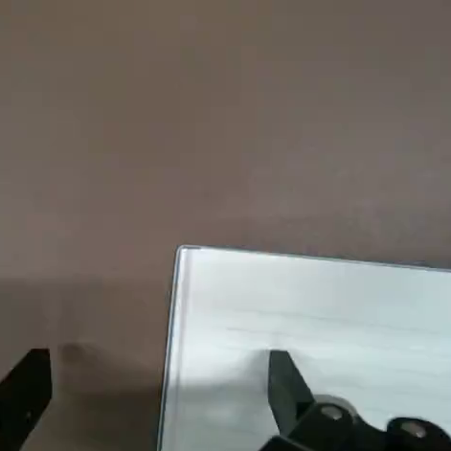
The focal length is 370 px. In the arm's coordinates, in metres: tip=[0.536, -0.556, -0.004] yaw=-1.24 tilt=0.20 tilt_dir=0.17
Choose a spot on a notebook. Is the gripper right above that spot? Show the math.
Notebook: pixel (387, 339)
Going straight down, the gripper lands at: (162, 354)
Error right in the picture ≈ 0.090 m
Error up in the picture ≈ 0.008 m
Picture right, in the arm's axes = (cos(yaw), sin(yaw)) = (cos(-1.24), sin(-1.24)) = (0.325, -0.946)
Picture up, in the arm's axes = (-sin(yaw), cos(yaw)) = (0.946, 0.325)
Move = error right × picture right + error up × picture up = 0.090 × (0.325, -0.946) + 0.008 × (0.946, 0.325) = (0.037, -0.083) m
Target = tip + move = (0.536, -0.556) + (0.037, -0.083) = (0.573, -0.639) m
Distance to move = √(0.037² + (-0.083)²) = 0.091 m
Lined up (within 0.02 m)? 0.091 ≥ 0.02, so no
